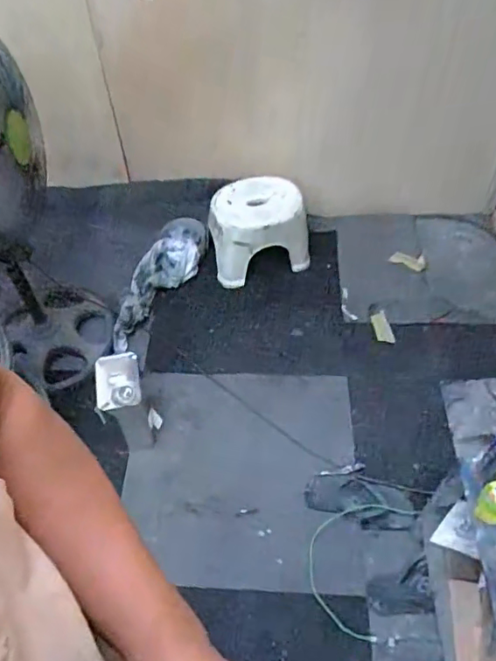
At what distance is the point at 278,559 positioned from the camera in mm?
1223

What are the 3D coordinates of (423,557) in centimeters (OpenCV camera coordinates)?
(40.4, 52.6, 123.6)

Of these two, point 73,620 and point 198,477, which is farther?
point 198,477

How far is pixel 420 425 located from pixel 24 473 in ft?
4.327

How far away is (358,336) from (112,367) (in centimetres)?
78.7

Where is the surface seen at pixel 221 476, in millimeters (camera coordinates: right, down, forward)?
(-68, 374, 1358)

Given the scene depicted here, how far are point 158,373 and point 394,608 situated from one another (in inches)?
32.71

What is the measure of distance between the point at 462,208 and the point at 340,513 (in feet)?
3.746

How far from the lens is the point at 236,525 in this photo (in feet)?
4.161

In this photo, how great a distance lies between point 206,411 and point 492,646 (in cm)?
84.3

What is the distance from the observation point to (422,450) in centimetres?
142.0

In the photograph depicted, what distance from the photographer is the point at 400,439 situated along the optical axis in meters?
1.457

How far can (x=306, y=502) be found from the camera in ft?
4.299

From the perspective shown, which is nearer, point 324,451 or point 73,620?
point 73,620

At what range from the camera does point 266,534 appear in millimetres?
1252

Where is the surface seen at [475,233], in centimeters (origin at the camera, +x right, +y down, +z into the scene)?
(74.4, -31.0, 185.6)

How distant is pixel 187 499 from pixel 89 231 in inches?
41.36

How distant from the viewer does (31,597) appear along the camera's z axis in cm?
27.3

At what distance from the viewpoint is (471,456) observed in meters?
0.806

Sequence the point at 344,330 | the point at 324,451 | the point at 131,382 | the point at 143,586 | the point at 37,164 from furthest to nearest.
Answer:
the point at 344,330, the point at 324,451, the point at 131,382, the point at 37,164, the point at 143,586

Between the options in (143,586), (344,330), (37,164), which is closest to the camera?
(143,586)

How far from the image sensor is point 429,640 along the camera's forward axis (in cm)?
110.1

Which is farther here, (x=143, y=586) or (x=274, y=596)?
(x=274, y=596)
